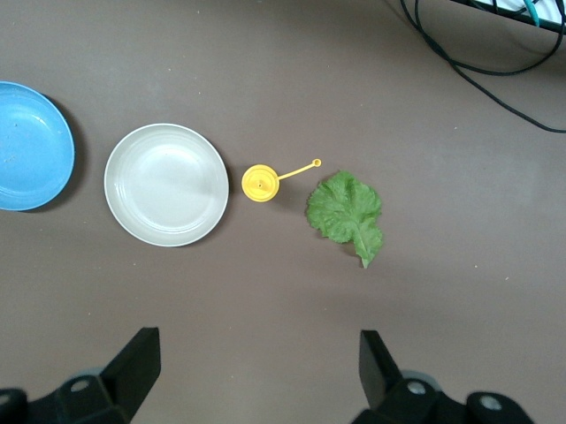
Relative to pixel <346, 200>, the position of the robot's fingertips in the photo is lower.
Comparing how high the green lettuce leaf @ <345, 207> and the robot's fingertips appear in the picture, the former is higher.
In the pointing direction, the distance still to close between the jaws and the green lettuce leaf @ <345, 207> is 418 mm.
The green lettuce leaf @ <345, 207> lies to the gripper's right.
